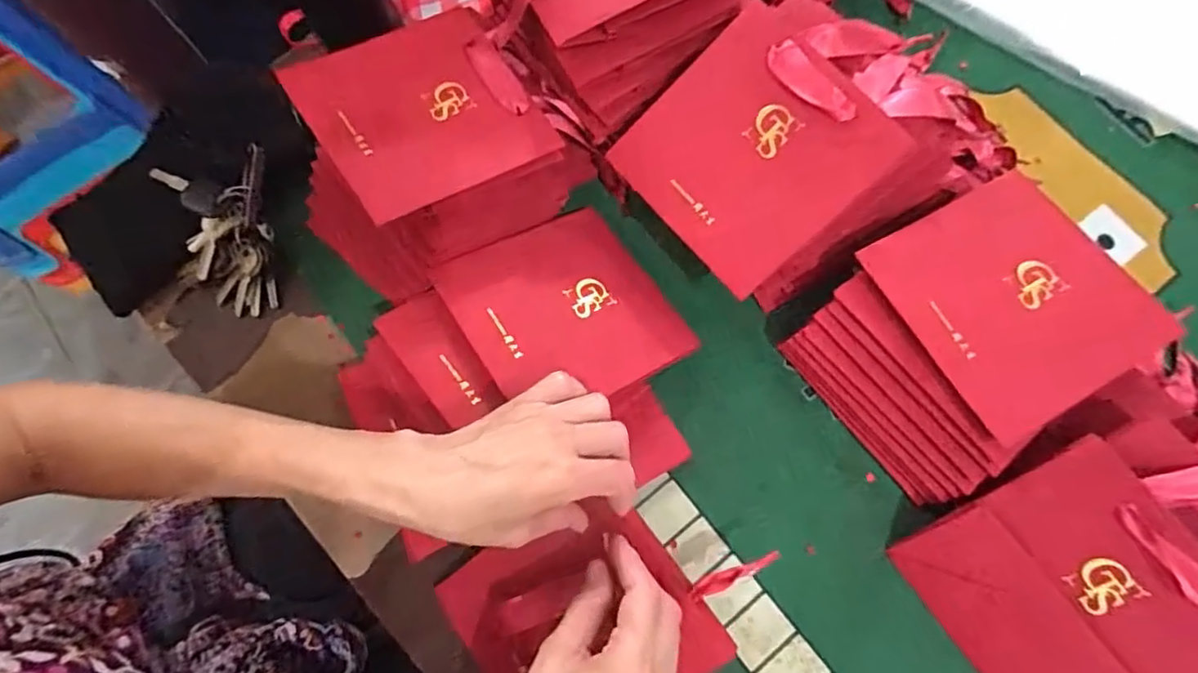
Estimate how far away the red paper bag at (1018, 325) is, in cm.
38.1
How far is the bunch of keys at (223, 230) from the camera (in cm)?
46.0
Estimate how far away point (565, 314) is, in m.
0.424
